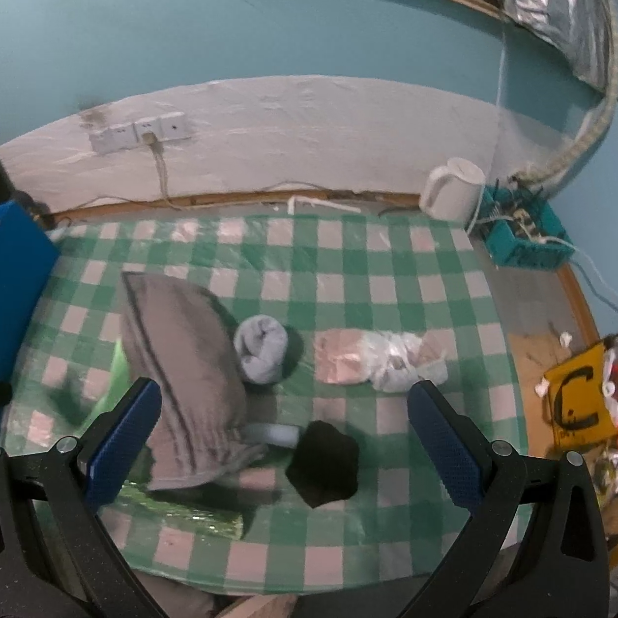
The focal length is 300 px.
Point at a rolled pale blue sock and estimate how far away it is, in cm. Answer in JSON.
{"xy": [261, 348], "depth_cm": 26.2}
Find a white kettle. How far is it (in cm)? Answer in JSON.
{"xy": [453, 196], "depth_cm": 69.4}
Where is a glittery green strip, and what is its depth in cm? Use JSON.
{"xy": [183, 511], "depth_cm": 14.6}
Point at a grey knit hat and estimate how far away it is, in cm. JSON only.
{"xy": [183, 368], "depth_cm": 20.9}
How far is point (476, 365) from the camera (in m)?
0.260
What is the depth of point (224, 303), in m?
0.326
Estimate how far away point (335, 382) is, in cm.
25.6
